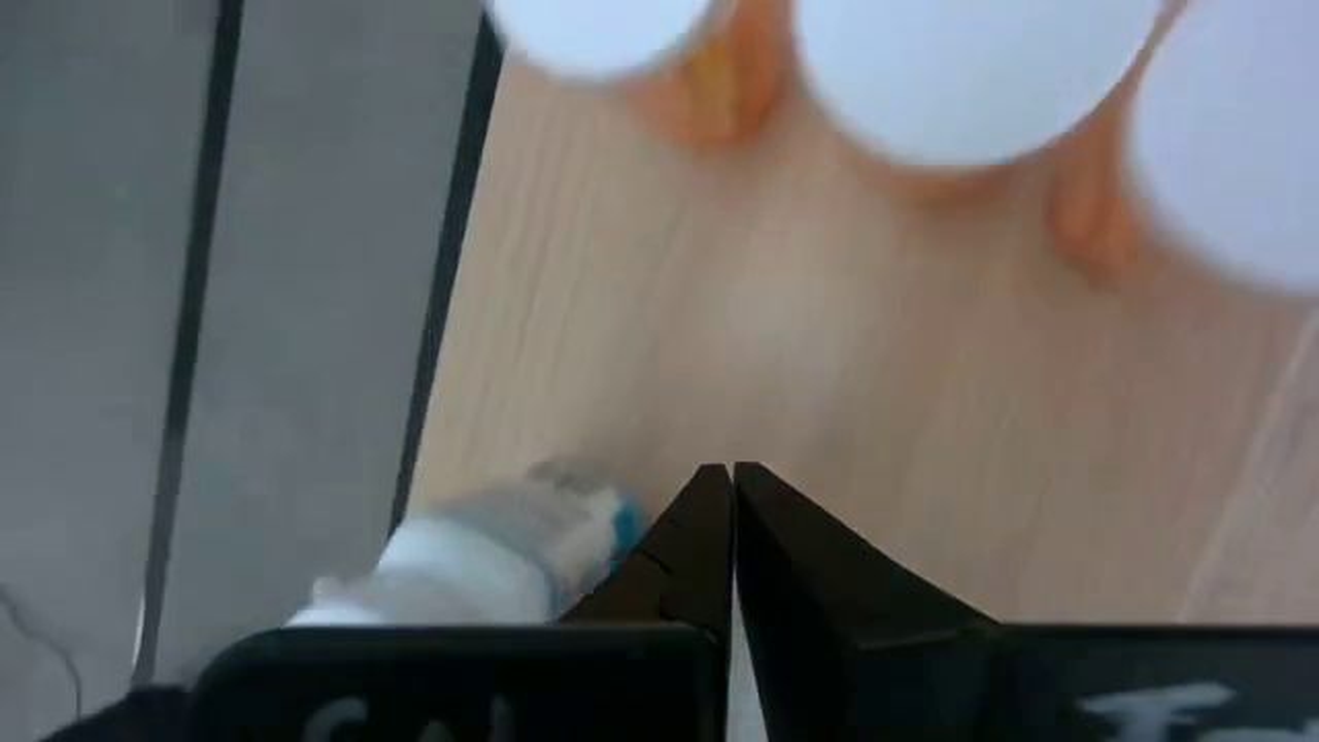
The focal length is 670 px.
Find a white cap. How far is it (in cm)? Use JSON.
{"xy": [955, 81], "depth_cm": 8.7}
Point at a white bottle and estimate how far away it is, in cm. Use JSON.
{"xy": [491, 559], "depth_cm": 12.7}
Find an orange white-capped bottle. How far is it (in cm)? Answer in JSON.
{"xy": [707, 81], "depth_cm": 14.1}
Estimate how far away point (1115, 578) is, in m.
0.147
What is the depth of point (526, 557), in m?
0.129
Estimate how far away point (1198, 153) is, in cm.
8.1
